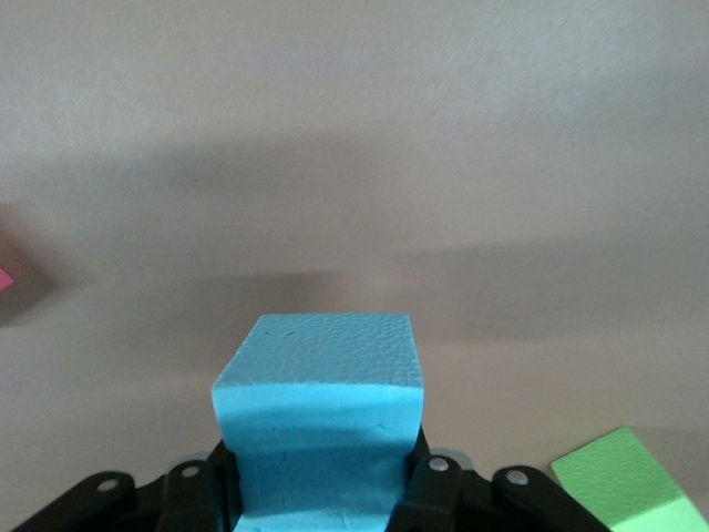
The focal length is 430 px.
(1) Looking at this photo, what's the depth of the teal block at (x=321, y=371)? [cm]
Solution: 11.9 centimeters.
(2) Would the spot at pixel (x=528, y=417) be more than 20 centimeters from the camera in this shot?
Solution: Yes.
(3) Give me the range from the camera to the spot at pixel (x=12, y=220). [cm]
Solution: 25.9 centimeters.
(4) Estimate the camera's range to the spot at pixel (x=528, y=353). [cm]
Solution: 28.2 centimeters.
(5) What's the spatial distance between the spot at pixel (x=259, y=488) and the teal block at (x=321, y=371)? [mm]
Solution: 40 millimeters.
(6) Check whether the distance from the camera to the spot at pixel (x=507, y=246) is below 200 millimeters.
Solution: No.
